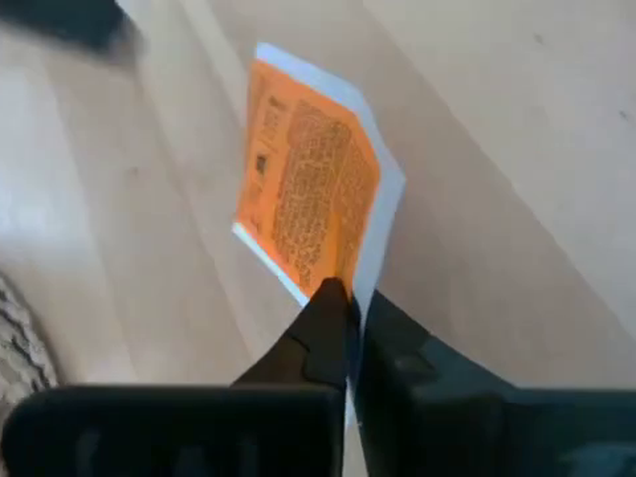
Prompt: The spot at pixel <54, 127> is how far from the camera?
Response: Roughly 21.5 centimetres.

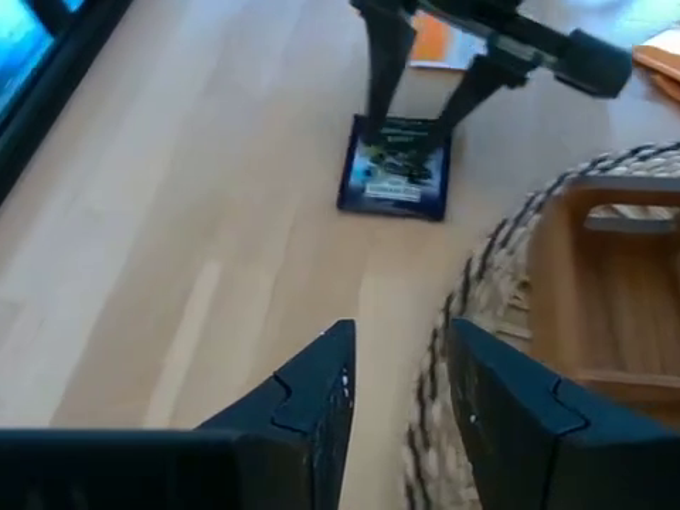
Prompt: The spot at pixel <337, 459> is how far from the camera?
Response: Roughly 7.9 centimetres.

